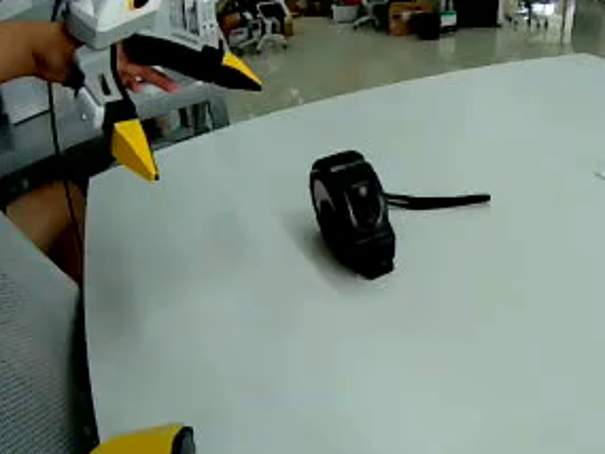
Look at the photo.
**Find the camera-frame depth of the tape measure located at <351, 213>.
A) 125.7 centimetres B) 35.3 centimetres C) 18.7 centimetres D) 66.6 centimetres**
B

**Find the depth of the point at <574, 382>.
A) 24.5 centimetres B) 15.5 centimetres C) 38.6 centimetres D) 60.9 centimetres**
A

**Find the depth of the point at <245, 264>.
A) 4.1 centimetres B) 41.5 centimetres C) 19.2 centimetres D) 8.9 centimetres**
B

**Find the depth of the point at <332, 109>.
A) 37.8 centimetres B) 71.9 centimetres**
B

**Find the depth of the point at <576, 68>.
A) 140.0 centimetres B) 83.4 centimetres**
B

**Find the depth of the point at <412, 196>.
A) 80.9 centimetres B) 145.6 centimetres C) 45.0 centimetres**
C

